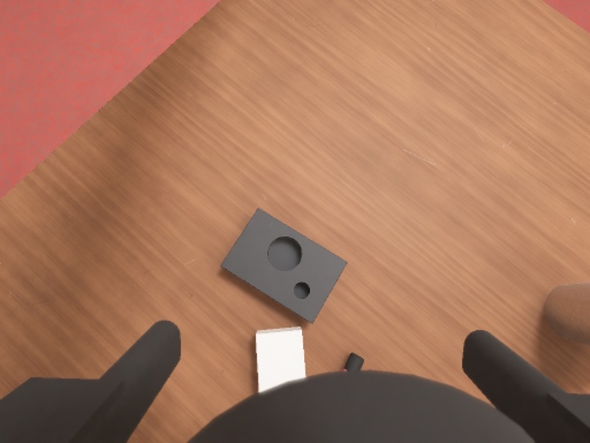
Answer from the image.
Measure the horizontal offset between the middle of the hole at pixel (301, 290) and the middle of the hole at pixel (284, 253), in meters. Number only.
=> 0.03
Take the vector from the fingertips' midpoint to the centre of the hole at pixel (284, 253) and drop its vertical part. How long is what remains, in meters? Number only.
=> 0.04
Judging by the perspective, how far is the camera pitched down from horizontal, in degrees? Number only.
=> 79
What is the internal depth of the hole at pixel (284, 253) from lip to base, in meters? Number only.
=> 0.01
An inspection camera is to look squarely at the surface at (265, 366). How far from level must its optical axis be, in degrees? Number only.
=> 90
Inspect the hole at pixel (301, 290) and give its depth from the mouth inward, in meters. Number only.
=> 0.01
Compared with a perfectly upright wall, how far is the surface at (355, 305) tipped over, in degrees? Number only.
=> 90
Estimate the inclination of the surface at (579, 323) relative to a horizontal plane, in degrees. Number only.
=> 87
